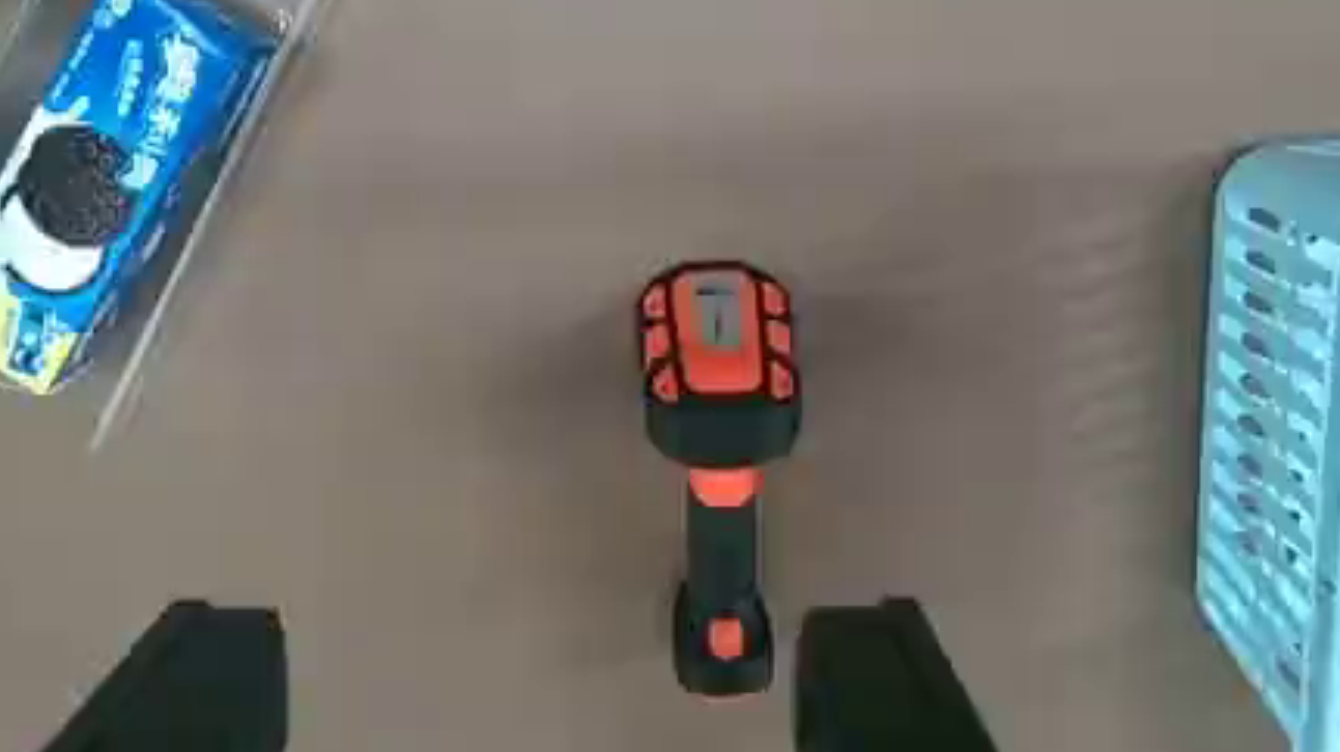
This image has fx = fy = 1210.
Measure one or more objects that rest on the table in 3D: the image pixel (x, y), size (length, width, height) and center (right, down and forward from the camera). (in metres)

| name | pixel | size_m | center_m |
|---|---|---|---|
| red black barcode scanner | [722, 396] | [0.196, 0.067, 0.092] | [0.019, 0.050, 0.572] |

